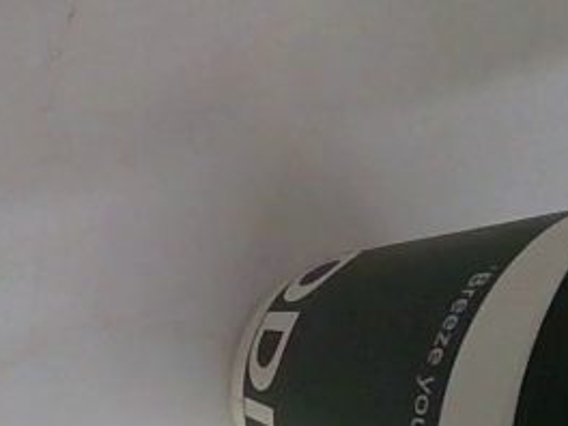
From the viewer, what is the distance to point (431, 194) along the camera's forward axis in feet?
0.772

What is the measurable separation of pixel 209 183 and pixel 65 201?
3.6 cm

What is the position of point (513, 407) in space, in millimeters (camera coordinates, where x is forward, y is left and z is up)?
(106, -28, -24)

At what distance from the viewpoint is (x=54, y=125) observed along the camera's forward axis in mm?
188

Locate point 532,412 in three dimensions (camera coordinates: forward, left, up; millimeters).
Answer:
(103, -29, -24)

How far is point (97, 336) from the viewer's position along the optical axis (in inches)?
7.46

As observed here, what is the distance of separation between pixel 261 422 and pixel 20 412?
54mm

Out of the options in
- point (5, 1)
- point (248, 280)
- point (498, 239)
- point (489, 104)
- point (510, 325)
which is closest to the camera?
point (510, 325)

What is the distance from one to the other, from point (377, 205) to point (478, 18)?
6.2 centimetres

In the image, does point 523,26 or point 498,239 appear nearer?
point 498,239

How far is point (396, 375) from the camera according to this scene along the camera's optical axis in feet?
0.432

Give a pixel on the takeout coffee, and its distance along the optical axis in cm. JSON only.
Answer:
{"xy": [420, 405], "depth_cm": 12.3}

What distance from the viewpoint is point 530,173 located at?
0.825ft

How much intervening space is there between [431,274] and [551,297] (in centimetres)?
3.2

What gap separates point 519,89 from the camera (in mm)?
251

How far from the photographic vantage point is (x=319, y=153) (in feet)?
0.720

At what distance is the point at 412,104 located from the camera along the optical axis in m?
0.233

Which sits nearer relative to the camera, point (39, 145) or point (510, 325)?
point (510, 325)
